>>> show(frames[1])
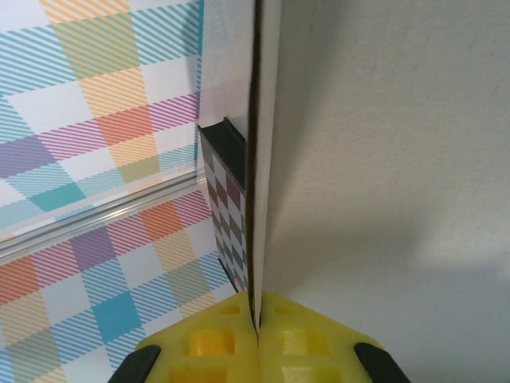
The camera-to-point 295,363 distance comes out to 6 centimeters.
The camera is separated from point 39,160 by 53 centimeters.
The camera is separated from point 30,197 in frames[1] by 61 centimeters.
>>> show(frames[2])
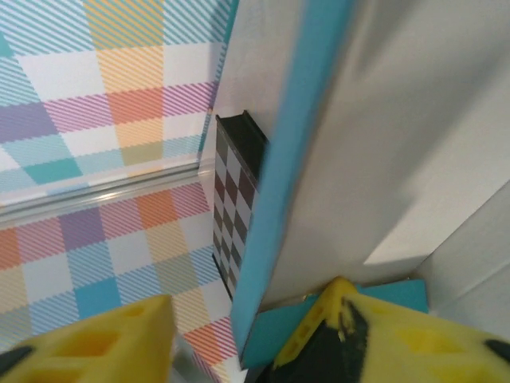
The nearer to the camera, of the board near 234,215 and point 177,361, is point 177,361.
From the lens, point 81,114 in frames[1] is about 48 centimeters away.
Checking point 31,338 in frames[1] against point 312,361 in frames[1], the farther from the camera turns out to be point 31,338 in frames[1].
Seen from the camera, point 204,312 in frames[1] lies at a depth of 8 centimeters.
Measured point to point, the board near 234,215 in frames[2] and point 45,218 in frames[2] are 53 centimeters apart.
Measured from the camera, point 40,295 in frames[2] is 67 centimeters away.
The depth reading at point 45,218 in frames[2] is 72 centimeters.
